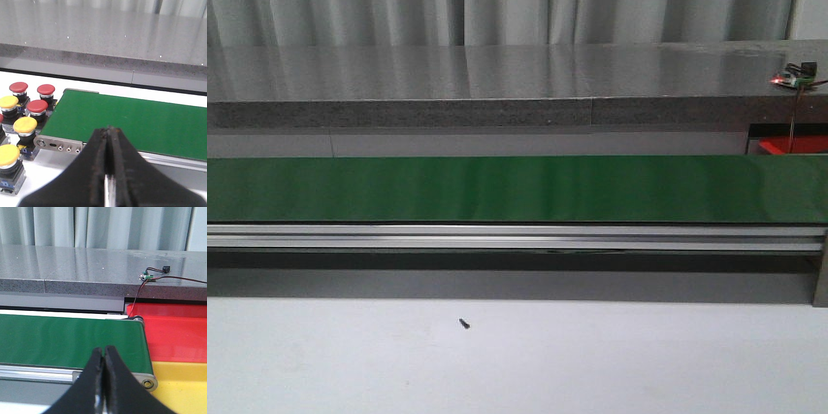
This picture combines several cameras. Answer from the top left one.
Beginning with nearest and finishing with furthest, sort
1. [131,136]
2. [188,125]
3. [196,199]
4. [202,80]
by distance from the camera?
[196,199], [131,136], [188,125], [202,80]

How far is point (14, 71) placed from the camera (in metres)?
0.67

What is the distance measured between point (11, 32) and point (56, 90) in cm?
27.2

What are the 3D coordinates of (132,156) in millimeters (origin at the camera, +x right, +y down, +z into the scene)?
(12, 22, 87)

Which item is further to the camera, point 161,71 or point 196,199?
point 161,71

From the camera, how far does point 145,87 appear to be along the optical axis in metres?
0.63

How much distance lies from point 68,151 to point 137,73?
34.2 centimetres

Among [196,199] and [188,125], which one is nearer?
[196,199]

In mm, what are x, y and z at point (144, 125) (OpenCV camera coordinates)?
(75, 40, 387)

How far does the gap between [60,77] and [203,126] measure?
1.411ft

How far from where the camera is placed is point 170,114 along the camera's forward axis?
0.42 meters

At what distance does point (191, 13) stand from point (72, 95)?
0.84 meters

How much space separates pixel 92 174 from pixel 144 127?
1.043 ft

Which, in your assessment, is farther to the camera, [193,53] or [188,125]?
[193,53]

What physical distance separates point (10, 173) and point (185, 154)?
269 millimetres

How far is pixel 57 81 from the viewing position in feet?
2.05

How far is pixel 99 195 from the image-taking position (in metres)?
0.06

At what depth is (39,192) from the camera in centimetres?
6.2

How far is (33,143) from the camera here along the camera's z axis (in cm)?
35.6

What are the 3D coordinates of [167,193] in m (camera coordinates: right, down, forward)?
(0.018, 0.026, 0.062)

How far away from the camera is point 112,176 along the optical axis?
9.8cm

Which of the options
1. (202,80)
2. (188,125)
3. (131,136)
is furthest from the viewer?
(202,80)

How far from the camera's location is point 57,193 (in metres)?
0.06
